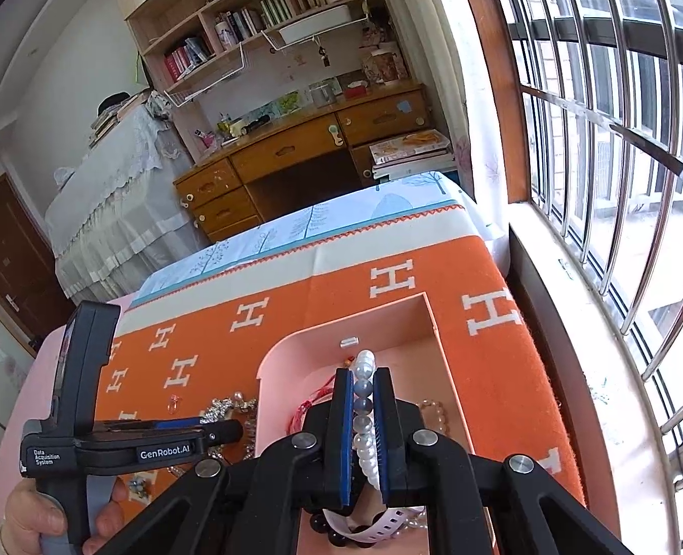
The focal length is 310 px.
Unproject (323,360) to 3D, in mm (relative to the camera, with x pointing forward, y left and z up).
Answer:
(263, 16, -72)

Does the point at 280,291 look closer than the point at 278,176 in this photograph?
Yes

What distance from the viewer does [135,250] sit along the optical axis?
1683 mm

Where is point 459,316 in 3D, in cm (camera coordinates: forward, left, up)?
(26.8, -10.9, -3.5)

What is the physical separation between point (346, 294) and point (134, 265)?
6.578 ft

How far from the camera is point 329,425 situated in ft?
0.279

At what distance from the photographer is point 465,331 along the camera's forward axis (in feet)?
0.834

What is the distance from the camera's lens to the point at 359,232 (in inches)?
17.22

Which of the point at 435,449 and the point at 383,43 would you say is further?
the point at 383,43

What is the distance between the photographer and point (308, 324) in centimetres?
32.8

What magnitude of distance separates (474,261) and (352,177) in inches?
55.20

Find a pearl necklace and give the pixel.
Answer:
(364, 411)

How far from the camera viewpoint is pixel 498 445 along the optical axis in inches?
6.74

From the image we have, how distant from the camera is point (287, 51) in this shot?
1.523 metres

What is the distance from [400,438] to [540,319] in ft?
2.946

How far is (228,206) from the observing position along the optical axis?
1576mm

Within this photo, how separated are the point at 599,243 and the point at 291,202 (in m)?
1.566
